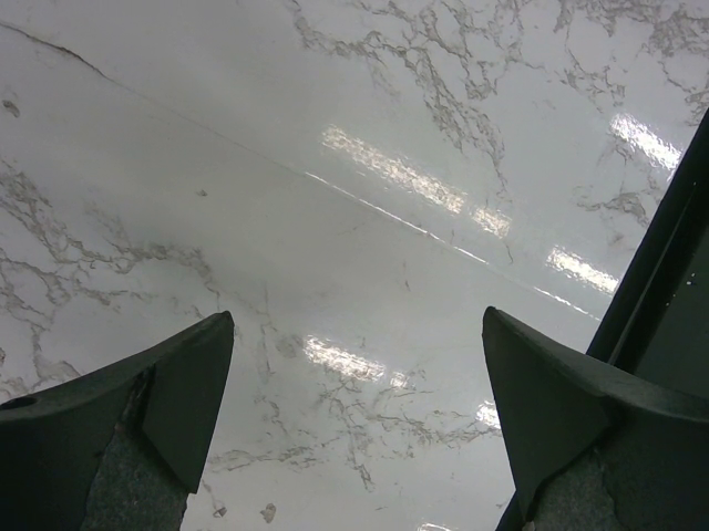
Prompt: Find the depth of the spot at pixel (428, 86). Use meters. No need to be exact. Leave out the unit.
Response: 0.22

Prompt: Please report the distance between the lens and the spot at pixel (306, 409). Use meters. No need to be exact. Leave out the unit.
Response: 0.23

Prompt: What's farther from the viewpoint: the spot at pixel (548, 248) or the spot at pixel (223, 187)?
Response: spot at pixel (548, 248)

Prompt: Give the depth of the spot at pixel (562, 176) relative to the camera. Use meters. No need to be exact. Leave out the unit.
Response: 0.24

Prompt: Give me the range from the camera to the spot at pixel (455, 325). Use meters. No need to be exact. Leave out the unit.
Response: 0.24

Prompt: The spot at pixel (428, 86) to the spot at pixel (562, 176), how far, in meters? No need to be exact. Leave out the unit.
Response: 0.09

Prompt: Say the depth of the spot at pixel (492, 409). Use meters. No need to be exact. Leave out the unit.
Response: 0.25

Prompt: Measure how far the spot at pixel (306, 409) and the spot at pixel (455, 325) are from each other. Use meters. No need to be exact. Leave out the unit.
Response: 0.09

